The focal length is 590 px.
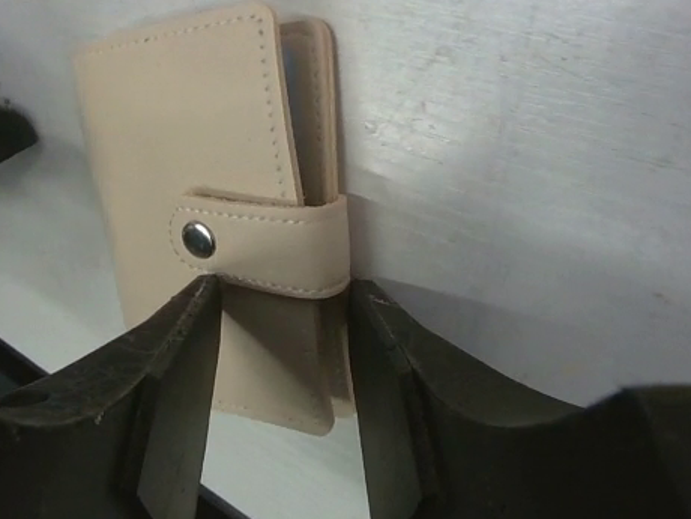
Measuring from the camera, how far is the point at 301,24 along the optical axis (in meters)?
0.132

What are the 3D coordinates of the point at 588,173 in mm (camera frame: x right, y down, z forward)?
(47, -17, 117)

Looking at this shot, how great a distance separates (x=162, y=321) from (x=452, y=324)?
6.8cm

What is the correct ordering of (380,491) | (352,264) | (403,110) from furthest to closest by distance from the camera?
(352,264)
(403,110)
(380,491)

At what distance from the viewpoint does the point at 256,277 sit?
14.0cm

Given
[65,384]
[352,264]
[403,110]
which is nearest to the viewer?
[65,384]

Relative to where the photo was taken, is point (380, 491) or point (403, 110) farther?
point (403, 110)

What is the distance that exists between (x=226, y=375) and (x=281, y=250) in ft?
0.164

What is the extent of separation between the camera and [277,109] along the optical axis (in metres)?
0.123

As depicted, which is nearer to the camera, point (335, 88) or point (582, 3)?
point (582, 3)

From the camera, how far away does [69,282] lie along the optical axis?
21.6 cm

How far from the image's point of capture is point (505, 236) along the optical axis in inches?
5.10

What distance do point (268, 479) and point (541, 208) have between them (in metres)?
0.126

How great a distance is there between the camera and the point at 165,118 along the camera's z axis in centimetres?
13.9

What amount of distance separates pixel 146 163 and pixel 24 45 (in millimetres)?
82

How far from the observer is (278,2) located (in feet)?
0.446

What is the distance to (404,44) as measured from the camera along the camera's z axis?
0.125 m

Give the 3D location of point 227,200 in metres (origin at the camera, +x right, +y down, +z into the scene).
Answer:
(-0.028, -0.014, 0.137)

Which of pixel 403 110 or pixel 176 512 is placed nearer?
pixel 176 512

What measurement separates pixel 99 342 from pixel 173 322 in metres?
0.130

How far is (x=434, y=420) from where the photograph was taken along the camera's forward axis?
0.070 metres

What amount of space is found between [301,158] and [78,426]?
3.80 inches

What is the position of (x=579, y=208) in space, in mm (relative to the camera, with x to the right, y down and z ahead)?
(46, -10, 120)
